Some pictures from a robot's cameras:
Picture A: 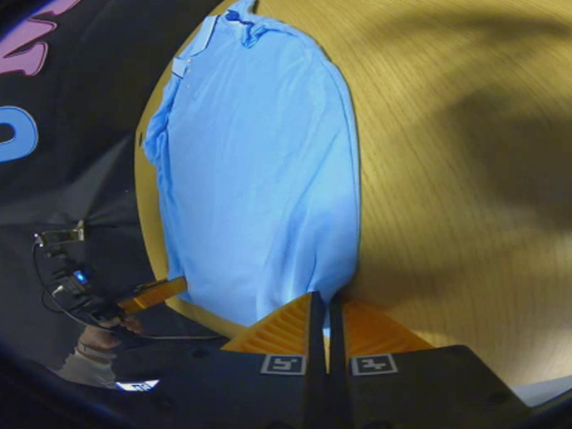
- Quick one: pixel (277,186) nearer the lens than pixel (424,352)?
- No.
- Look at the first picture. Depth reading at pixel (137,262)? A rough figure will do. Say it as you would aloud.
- One thousand eighty-five millimetres.
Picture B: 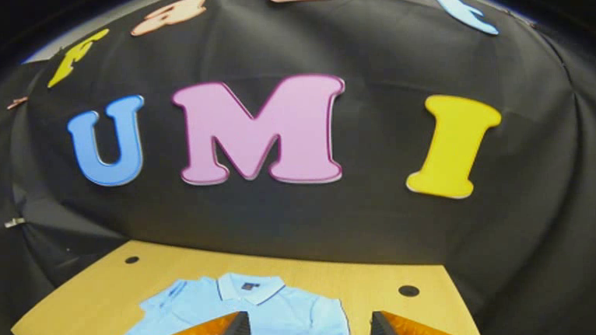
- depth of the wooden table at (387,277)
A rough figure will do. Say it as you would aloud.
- Five hundred seventy-nine millimetres.
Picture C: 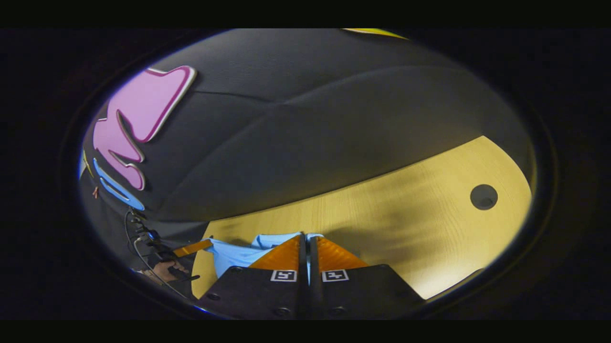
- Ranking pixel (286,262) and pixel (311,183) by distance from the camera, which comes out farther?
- Pixel (311,183).
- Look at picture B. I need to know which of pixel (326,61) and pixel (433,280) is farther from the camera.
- Pixel (433,280).
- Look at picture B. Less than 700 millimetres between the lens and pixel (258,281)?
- Yes.
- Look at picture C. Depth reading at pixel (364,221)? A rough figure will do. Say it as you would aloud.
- Two hundred twenty-two millimetres.
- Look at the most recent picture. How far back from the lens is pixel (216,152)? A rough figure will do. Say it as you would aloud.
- One hundred sixty-three millimetres.
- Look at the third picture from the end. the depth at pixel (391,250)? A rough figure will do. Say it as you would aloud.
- One hundred thirty-seven millimetres.
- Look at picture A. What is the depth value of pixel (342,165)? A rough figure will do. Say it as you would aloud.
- One hundred fifty millimetres.
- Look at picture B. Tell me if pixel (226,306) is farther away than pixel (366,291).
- No.
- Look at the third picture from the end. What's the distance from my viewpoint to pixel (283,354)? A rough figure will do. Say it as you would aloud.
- Eighty-one millimetres.
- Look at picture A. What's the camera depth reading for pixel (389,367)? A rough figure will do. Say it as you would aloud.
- Sixty-one millimetres.
